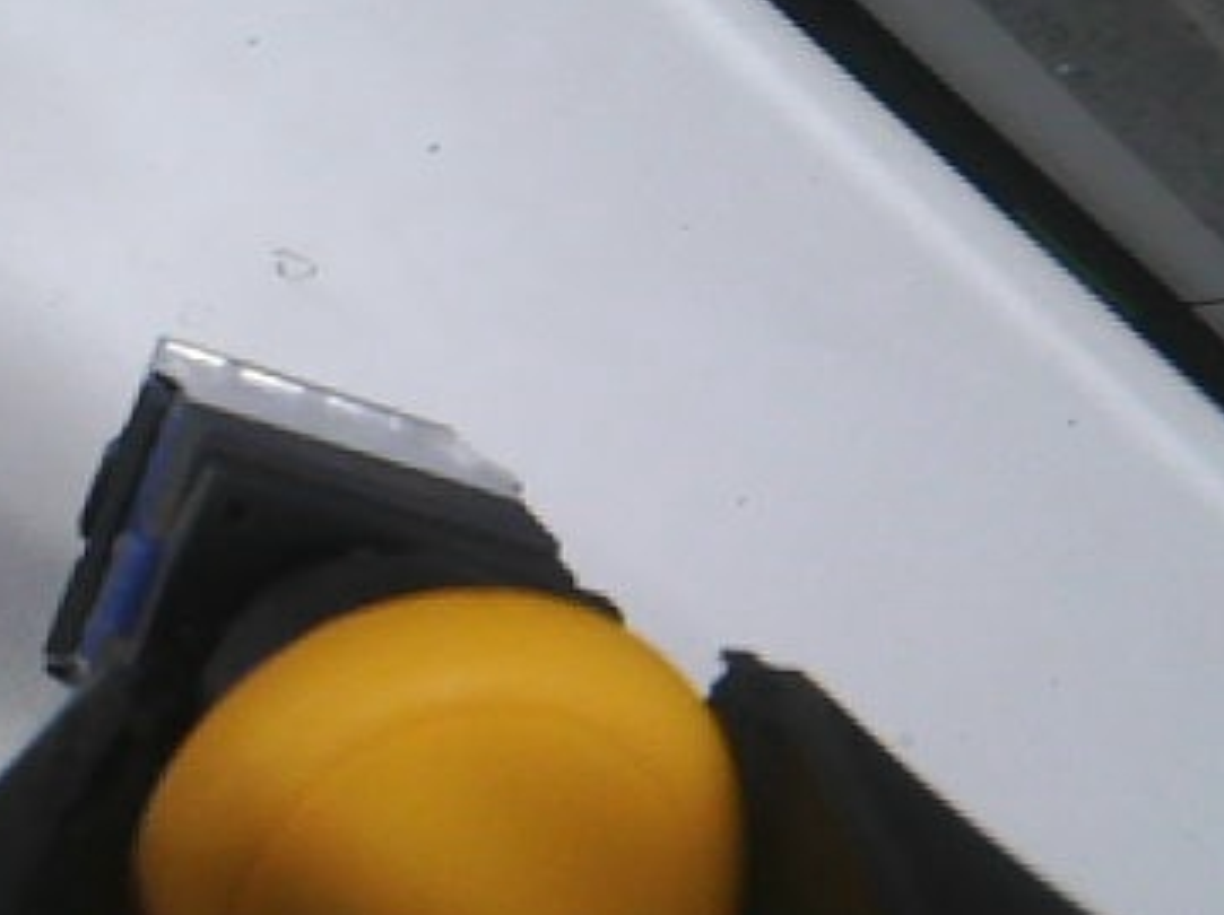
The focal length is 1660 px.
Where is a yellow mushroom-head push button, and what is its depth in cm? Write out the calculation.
Pixel: (439, 855)
Endpoints: (137, 889), (740, 889)
Apparent span = 740 − 137 = 603 px
Physical span ≈ 3.9 cm
Distance from the camera = focal length × physical span ÷ apparent span = 1660 × 3.9 ÷ 603 = 10.7 cm
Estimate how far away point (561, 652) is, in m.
0.105
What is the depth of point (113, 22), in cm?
33.9
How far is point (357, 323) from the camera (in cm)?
35.2
